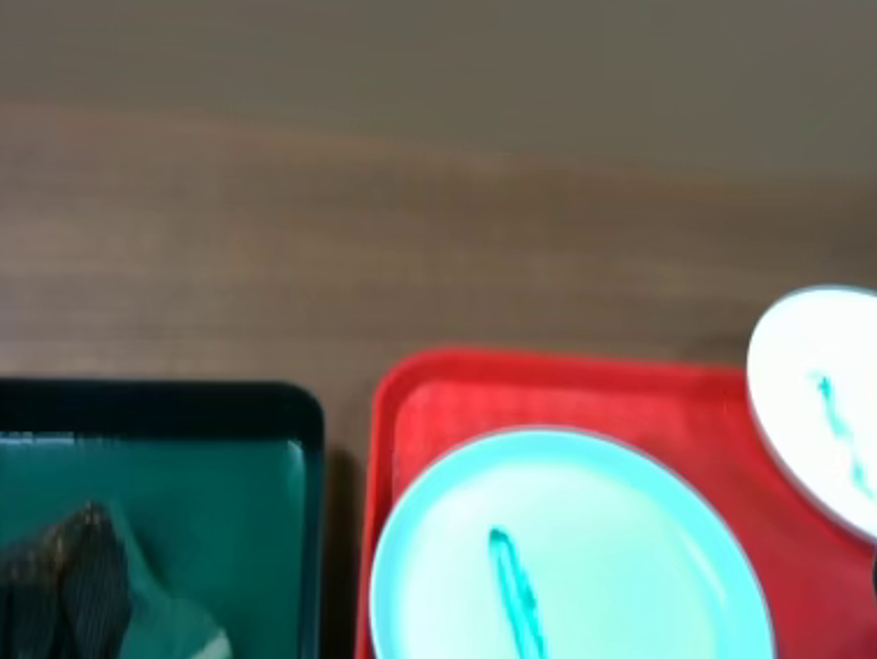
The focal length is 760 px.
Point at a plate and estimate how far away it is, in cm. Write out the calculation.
Location: (564, 578)
Endpoints: (374, 560), (745, 560)
Size in pixels = 745 - 374 = 371 px
Real size: about 18.1 cm
Distance from the camera = focal length * real size / size in pixels = 760 * 18.1 / 371 = 37.1 cm
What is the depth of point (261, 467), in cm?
38.1
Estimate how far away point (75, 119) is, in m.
0.57
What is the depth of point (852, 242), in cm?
65.0
